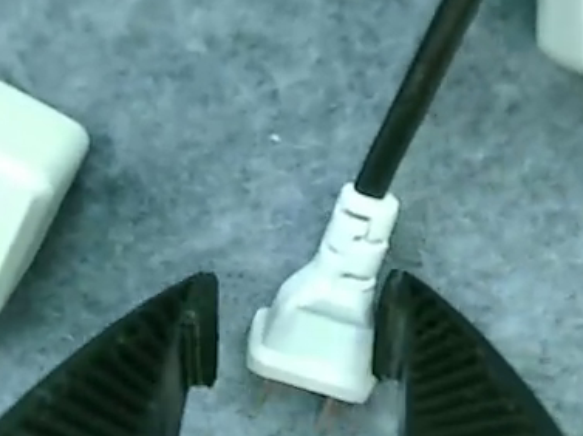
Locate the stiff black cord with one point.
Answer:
(438, 45)

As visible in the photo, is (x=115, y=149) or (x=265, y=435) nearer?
(x=115, y=149)

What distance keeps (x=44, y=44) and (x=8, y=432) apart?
63 millimetres

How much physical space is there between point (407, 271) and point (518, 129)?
3.3 cm

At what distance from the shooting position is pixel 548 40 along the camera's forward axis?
0.357ft

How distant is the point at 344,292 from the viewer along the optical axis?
0.128 meters

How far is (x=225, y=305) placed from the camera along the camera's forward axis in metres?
0.138

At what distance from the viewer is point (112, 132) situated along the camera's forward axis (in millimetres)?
124

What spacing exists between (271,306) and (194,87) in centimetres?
4.5

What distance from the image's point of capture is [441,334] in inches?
4.38

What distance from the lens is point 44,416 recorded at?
0.093 metres

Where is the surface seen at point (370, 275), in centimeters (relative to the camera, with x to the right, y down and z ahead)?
(1.4, 1.0, 12.7)

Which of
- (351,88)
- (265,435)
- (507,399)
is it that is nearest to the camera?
(507,399)

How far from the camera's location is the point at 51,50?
118 millimetres

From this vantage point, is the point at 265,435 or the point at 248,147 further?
the point at 265,435

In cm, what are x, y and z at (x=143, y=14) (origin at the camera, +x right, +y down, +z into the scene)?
(-2.5, -3.4, 11.4)

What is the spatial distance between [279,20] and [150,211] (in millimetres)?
43

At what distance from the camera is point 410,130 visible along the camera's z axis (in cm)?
11.7
